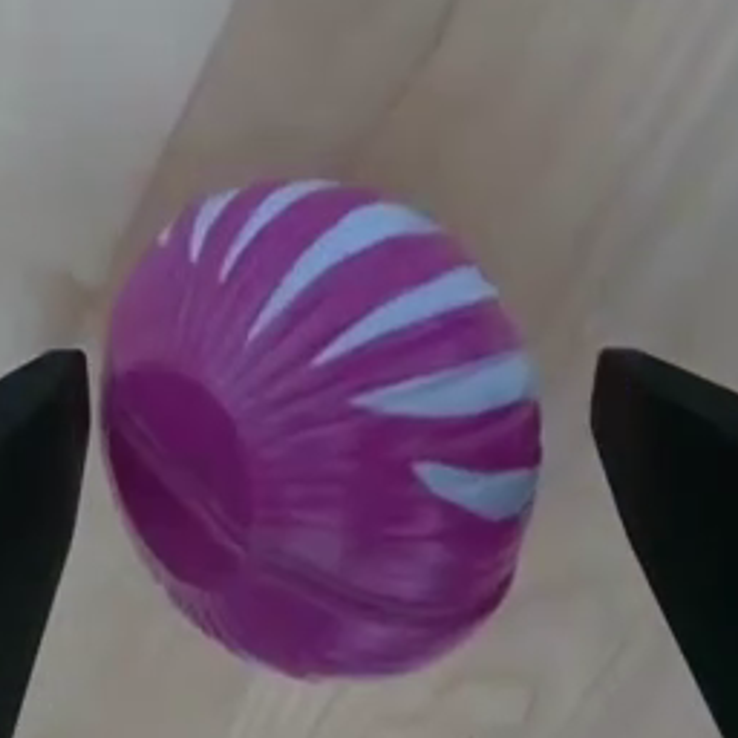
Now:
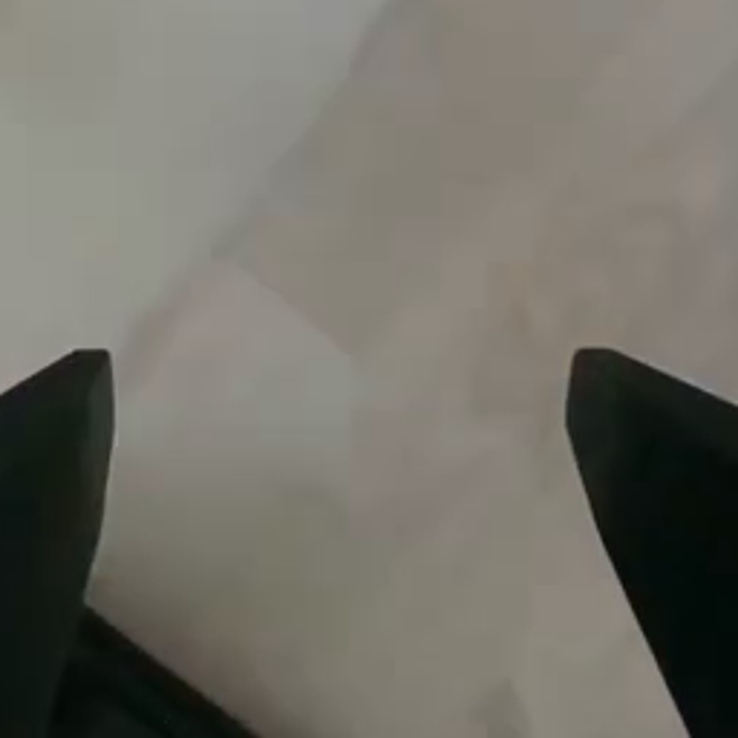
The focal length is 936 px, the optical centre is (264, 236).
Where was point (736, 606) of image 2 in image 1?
on the gripper
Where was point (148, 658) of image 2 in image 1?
out of view
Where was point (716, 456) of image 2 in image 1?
on the gripper
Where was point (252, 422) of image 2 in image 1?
out of view
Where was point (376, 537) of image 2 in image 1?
out of view
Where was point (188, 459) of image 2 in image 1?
out of view
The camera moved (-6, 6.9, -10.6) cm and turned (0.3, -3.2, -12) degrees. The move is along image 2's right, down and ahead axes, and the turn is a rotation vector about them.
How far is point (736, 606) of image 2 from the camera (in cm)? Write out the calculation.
In image 1: it moves with the camera, so can't triangulate
Depth ≈ 7.5 cm
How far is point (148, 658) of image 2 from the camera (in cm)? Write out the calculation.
In image 1: out of view, so can't triangulate
Depth ≈ 29.3 cm
